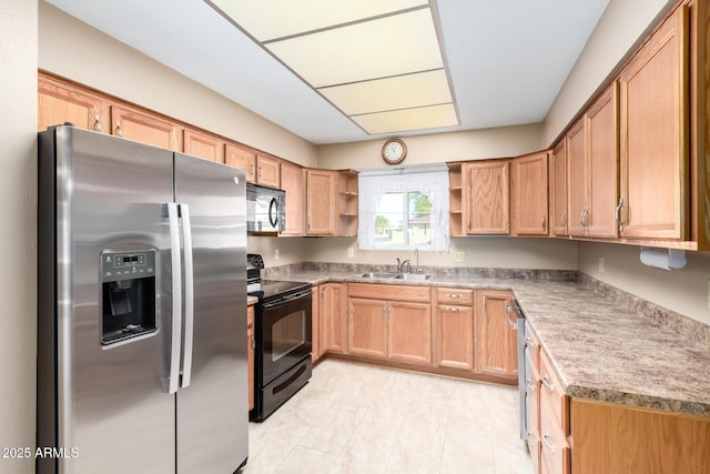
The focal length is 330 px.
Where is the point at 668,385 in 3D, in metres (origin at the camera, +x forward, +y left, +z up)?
(1.02, -0.96, -0.46)

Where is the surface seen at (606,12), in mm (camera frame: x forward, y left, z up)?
(1664, -1252, 1117)

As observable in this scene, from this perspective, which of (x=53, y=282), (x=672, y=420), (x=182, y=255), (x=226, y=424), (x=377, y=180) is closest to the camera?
(x=672, y=420)

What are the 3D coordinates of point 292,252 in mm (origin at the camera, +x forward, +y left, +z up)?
(4125, 774, -192)

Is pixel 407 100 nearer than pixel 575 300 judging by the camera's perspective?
No

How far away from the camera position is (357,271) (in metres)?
4.21

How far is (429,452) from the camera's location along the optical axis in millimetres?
2121

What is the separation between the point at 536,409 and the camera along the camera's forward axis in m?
1.69

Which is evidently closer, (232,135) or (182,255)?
(182,255)

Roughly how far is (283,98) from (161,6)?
47.0 inches

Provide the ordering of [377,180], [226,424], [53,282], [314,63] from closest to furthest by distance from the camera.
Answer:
1. [53,282]
2. [226,424]
3. [314,63]
4. [377,180]

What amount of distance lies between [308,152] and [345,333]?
224cm

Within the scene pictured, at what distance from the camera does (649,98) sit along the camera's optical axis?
121 centimetres

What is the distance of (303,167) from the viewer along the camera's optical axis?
3.83 m

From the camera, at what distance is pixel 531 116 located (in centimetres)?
323

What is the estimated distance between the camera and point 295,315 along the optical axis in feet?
9.59

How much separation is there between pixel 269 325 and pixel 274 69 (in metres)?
1.84

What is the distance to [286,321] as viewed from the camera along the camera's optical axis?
9.13ft

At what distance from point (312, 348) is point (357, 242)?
1.48 meters

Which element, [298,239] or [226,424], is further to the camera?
[298,239]

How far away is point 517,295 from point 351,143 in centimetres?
266

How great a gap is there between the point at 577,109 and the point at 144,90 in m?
2.77

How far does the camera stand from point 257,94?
108 inches
